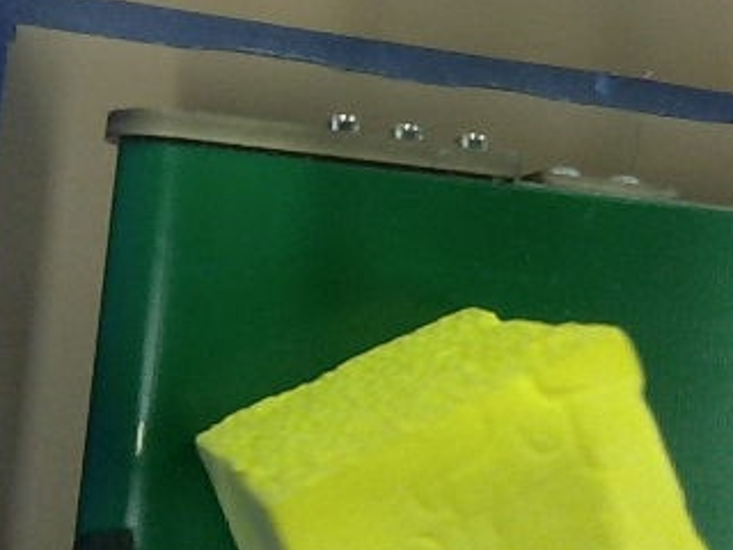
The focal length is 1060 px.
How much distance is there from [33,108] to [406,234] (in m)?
0.108

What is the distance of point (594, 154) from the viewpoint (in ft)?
0.980

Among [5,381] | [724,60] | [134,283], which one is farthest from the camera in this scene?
[724,60]

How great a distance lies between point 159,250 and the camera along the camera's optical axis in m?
0.200

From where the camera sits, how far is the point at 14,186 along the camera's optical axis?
0.258m

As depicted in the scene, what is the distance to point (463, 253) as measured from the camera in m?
0.214

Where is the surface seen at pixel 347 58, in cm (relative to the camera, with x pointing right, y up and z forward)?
(-0.5, 5.8, 28.0)

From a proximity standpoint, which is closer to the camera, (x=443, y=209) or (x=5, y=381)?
(x=443, y=209)

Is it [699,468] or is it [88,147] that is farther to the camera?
[88,147]

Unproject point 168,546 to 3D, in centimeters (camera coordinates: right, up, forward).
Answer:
(-3.7, -5.0, 20.1)

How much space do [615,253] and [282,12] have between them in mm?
112

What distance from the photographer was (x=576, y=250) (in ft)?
0.720

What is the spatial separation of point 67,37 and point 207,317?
0.327ft

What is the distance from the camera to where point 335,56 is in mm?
279

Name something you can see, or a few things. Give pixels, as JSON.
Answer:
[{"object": "yellow block", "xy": [484, 530]}]

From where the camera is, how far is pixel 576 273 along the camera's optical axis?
8.65 inches

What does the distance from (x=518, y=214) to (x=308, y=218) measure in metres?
0.044

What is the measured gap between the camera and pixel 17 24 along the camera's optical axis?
258 millimetres
